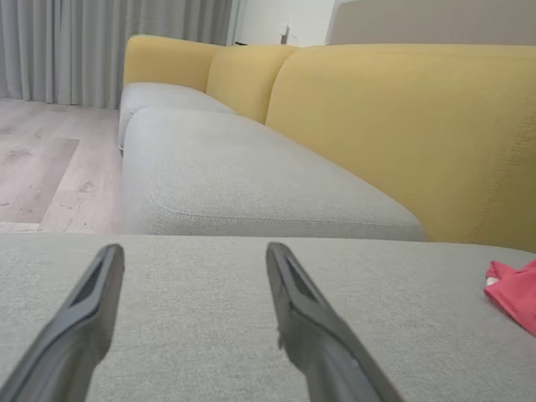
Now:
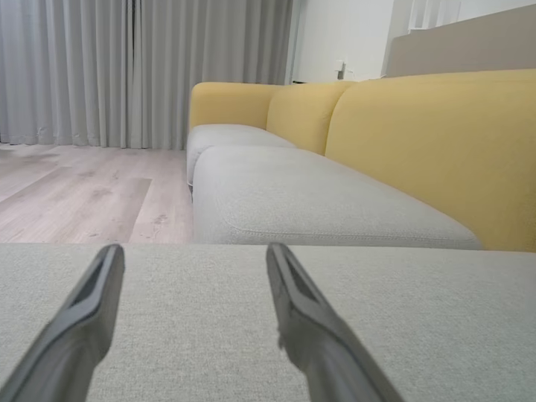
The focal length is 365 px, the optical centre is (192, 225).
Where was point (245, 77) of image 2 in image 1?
[185, 32]
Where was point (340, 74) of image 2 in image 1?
[284, 39]
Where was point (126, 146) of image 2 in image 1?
[52, 101]
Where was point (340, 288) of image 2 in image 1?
hidden
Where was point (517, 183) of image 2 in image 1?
[466, 168]
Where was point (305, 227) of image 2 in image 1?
[245, 209]
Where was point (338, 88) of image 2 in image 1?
[282, 52]
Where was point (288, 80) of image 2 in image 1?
[230, 40]
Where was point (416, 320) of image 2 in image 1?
[393, 364]
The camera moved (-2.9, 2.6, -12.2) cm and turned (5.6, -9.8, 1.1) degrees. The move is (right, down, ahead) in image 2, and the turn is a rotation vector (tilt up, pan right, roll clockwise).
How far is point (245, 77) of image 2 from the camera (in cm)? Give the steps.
Match in image 1: (185, 32)
Lens distortion: small
Without the rotation = (185, 32) rotated by (-5.6, 9.8, -1.1) degrees = (244, 73)
Parallax in y = 73 − 77 = -4 px, too small to triangulate
Depth ≈ 353.6 cm
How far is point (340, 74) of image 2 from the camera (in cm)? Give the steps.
Match in image 1: (284, 39)
Lens distortion: small
Without the rotation = (284, 39) rotated by (-5.6, 9.8, -1.1) degrees = (345, 70)
Parallax in x = 345 − 340 = 5 px, too small to triangulate
Depth ≈ 224.3 cm
